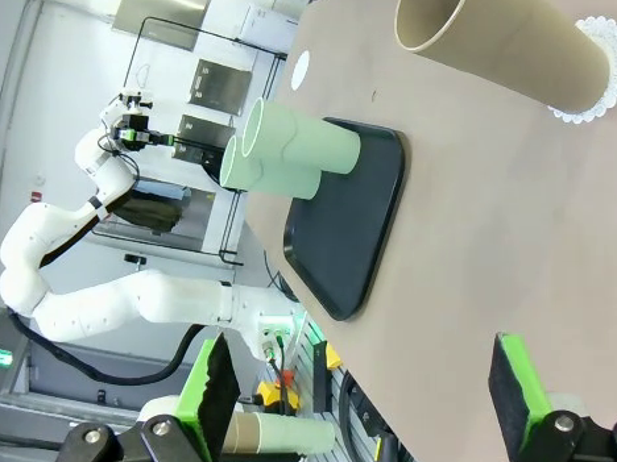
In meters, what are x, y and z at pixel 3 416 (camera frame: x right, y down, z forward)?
(-2.411, 1.445, 3.019)

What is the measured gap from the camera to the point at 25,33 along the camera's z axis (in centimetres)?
337.0

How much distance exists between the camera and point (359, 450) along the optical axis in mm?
804

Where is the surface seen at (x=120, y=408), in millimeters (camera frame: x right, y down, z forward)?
(-2144, 1993, 4883)

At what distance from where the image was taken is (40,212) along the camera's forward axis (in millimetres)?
1040

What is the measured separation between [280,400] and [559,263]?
2.814 feet

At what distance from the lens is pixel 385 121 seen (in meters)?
0.639

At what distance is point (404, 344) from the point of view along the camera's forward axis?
0.504 m

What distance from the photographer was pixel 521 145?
0.390 metres

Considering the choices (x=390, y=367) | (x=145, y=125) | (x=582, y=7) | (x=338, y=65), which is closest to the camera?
(x=582, y=7)

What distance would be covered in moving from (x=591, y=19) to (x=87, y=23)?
4.374 m

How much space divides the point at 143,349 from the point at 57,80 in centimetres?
267.9

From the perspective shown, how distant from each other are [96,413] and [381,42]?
410.7 centimetres

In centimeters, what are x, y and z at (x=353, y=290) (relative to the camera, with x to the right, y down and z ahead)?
(5.9, 7.8, 62.0)

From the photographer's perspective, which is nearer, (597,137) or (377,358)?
(597,137)

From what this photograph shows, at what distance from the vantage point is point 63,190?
398.7cm

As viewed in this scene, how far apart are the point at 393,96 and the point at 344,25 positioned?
1.055 ft

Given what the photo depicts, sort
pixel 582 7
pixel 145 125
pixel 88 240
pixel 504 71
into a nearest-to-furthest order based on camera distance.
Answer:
pixel 504 71, pixel 582 7, pixel 145 125, pixel 88 240

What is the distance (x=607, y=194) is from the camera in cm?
29.8

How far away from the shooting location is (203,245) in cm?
457.4

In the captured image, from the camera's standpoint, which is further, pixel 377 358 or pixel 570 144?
pixel 377 358

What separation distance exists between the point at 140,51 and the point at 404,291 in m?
4.116

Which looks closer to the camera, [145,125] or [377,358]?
[377,358]
